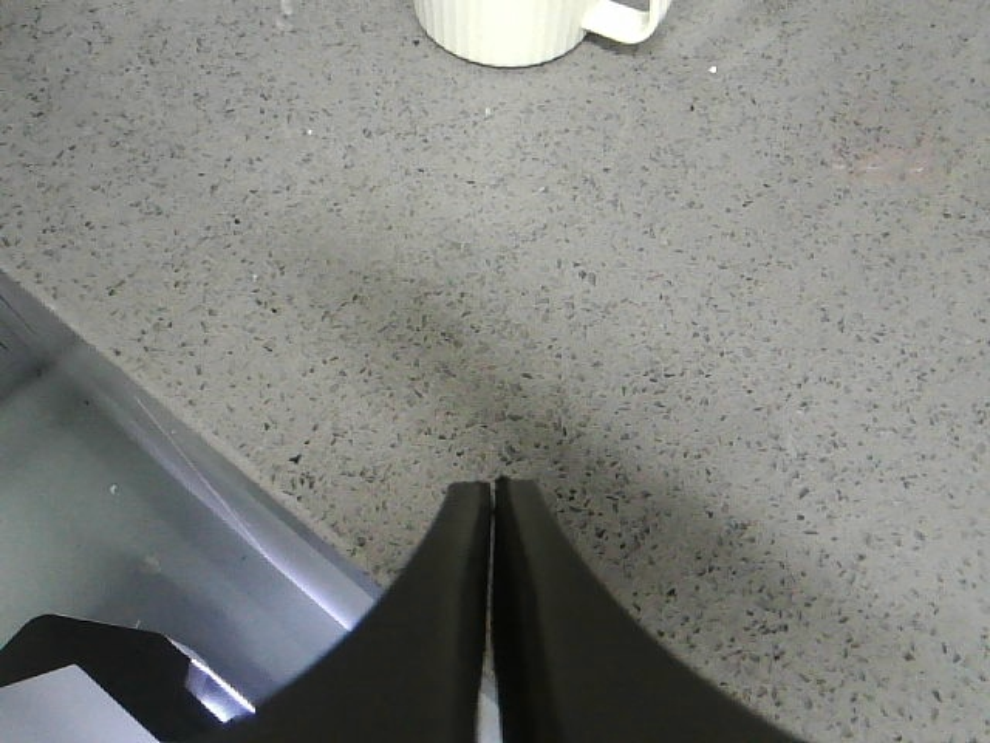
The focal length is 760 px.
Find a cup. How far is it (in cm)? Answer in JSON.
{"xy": [489, 31], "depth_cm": 28.9}
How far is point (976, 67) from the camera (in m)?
0.319
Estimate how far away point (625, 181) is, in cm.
28.0
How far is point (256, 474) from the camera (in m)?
0.224
